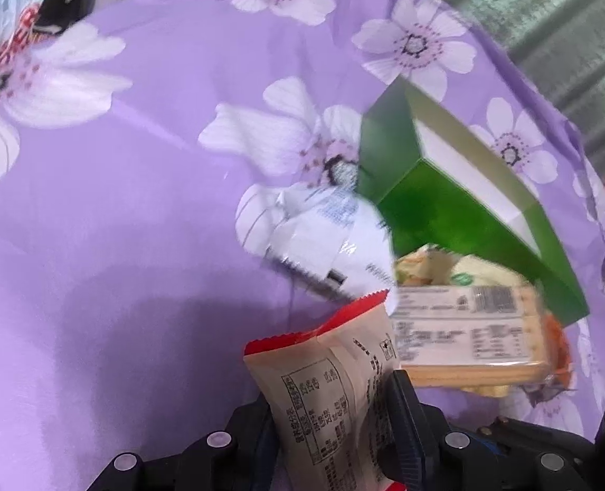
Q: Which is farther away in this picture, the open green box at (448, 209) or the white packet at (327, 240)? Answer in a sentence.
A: Ranking the open green box at (448, 209) and the white packet at (327, 240) by depth, the farther comes out as the open green box.
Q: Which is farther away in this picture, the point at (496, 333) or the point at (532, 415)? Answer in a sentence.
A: Ranking the point at (496, 333) and the point at (532, 415) by depth, the farther comes out as the point at (532, 415).
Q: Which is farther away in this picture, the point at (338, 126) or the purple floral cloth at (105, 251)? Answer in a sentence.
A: Ranking the point at (338, 126) and the purple floral cloth at (105, 251) by depth, the farther comes out as the point at (338, 126).
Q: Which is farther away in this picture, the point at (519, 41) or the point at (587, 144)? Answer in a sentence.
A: Ranking the point at (519, 41) and the point at (587, 144) by depth, the farther comes out as the point at (587, 144).
